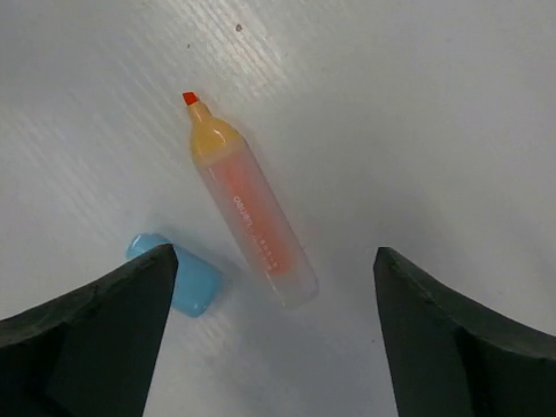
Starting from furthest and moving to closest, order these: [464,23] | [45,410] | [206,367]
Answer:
[206,367] → [464,23] → [45,410]

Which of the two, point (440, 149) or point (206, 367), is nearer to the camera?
point (440, 149)

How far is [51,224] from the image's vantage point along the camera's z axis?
207mm

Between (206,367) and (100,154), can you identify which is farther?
(206,367)

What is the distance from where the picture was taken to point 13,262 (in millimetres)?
211

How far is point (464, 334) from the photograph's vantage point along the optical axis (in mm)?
76

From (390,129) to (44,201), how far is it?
0.16 meters

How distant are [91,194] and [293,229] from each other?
9.2 centimetres

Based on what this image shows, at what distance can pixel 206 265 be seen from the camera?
0.20 meters

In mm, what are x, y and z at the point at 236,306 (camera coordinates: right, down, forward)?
(-20, 46, 215)

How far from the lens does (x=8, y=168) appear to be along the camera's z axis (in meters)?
0.20

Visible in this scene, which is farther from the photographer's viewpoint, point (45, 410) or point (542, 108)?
point (542, 108)

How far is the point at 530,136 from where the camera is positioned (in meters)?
0.20

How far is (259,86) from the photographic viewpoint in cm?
19.4

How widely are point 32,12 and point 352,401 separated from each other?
23.0 cm

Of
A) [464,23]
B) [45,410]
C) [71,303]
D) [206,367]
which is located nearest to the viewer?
[45,410]

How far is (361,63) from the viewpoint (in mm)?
191

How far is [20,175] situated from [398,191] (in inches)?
6.67

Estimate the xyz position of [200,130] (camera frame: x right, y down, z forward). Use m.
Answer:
(-0.033, -0.033, 0.191)

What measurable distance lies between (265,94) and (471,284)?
0.427 ft

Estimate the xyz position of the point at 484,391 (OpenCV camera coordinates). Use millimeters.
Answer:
(29, 26, 63)

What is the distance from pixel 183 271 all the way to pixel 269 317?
0.157ft

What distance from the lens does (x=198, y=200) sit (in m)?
0.20
